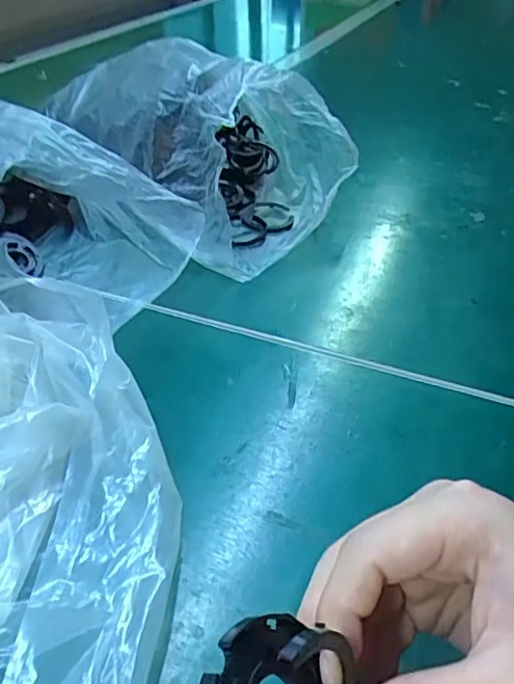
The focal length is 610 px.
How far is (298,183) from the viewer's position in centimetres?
62.6

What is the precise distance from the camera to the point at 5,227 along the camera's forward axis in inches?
20.35

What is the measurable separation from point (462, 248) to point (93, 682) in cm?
47.6

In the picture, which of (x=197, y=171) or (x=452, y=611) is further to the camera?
(x=197, y=171)

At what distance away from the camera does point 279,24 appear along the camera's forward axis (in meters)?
2.600

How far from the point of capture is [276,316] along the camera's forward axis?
18.55 inches

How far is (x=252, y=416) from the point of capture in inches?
15.11

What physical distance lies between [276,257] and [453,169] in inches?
12.53

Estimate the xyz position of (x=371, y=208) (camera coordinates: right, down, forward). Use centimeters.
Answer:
(11.4, -13.4, 61.3)

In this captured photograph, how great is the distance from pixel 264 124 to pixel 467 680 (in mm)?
567

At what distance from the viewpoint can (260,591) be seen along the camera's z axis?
0.952 ft

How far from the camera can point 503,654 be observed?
181 mm

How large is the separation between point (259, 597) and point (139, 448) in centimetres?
9.4

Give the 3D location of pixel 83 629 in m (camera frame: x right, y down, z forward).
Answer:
(-0.073, 0.121, 0.253)

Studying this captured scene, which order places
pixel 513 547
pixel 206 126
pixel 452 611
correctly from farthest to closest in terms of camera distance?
pixel 206 126 > pixel 452 611 > pixel 513 547

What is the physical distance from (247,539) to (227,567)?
19mm

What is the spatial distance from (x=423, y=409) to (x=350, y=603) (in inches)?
9.02

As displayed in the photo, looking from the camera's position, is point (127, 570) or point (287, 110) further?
point (287, 110)

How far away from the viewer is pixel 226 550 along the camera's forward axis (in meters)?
0.307

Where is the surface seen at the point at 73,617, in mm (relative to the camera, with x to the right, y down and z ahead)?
(-78, 116, 255)

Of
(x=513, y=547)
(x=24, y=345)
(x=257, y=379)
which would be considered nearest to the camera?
(x=513, y=547)

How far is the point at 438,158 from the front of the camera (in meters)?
0.739

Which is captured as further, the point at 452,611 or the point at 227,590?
the point at 227,590
